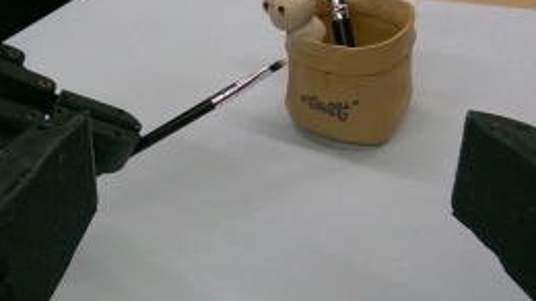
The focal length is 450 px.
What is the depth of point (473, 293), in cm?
20.4
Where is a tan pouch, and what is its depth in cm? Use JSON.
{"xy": [349, 85], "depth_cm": 26.2}
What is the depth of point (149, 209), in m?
0.289
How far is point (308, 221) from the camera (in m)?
0.255
